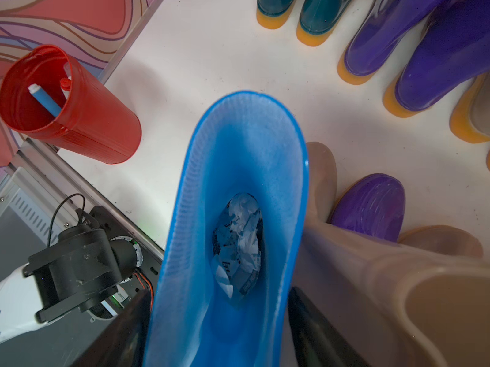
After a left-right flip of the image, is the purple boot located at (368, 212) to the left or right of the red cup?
left
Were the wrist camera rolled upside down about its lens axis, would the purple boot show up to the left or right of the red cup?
left
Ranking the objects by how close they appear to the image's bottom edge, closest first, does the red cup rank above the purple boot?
no
